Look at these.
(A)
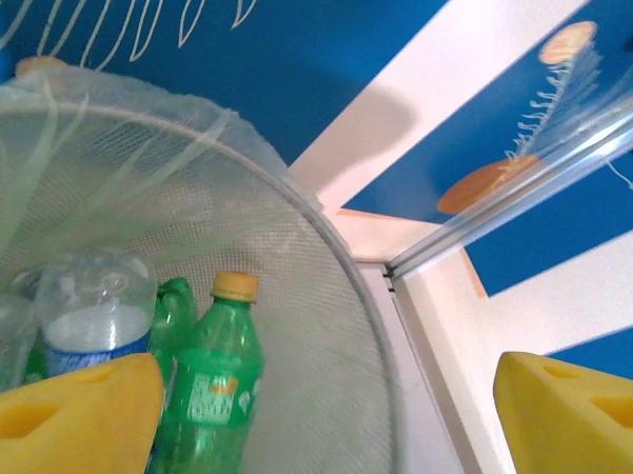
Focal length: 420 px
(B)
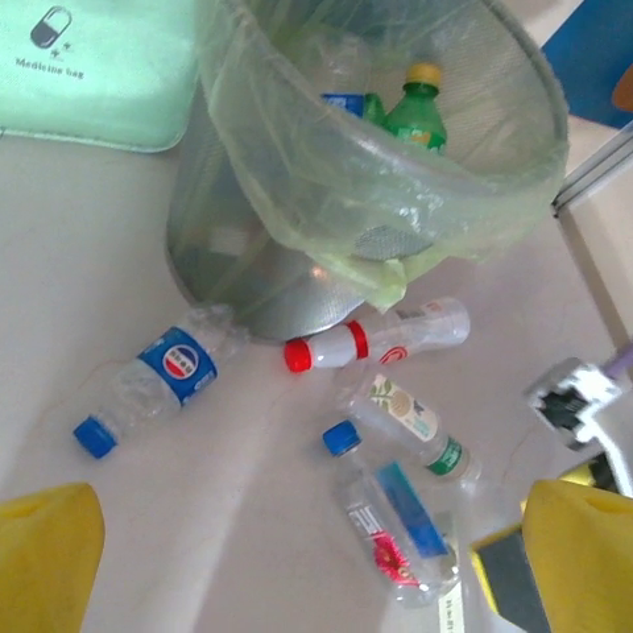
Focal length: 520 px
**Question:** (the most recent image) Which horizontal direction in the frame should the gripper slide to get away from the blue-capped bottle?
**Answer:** right

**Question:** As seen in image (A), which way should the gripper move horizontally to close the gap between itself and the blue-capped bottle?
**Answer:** left

